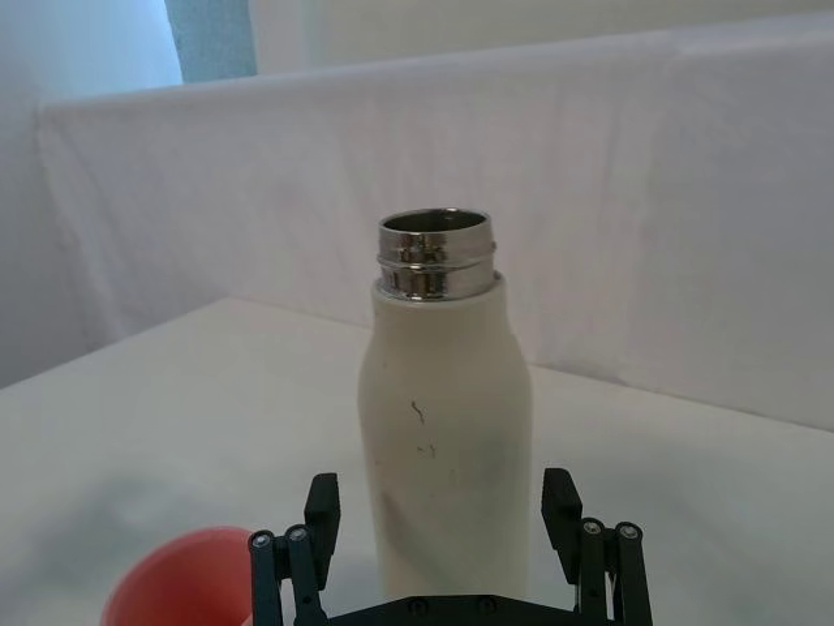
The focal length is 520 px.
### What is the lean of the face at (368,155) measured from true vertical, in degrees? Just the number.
0

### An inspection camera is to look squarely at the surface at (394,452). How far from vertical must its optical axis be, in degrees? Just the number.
88

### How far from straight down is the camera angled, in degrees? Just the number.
68

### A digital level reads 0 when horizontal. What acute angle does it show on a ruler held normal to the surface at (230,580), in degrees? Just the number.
7

